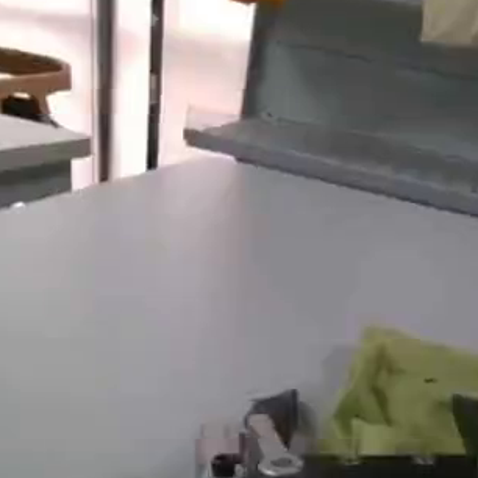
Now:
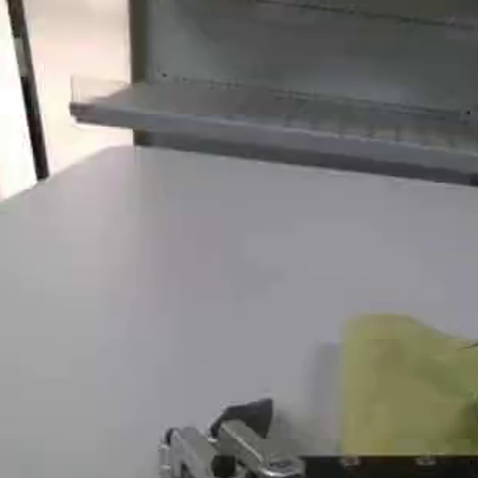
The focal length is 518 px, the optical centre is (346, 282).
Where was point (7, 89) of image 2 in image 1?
[136, 112]
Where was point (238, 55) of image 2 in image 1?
[338, 103]
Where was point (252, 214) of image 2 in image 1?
[310, 222]
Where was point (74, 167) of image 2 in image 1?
[173, 169]
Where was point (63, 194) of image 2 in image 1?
[159, 186]
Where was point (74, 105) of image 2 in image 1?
[187, 131]
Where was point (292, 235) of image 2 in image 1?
[341, 242]
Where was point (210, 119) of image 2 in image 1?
[301, 154]
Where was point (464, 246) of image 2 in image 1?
out of view
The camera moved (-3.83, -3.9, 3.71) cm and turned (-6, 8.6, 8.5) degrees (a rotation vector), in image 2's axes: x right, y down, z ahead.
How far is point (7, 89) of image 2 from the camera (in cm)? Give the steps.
In image 1: (136, 112)
Lens distortion: too large to triangulate
Depth ≈ 162.7 cm
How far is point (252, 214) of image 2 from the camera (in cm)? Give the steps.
In image 1: (310, 222)
Lens distortion: small
With the camera's turn undone = (310, 222) rotated by (6, -8.6, -8.5) degrees = (216, 176)
Parallax in y = 176 − 214 = -38 px
Pixels from centre = 176 − 282 = -106 px
Depth = (focal length × move down − pixels from centre × move ahead) ÷ parallax = (518 × (-3.9) − (-106) × 3.71) ÷ (-38) = (-2020.2 − (-393.26)) ÷ (-38) = -1626.94 ÷ (-38) = 42.8 cm
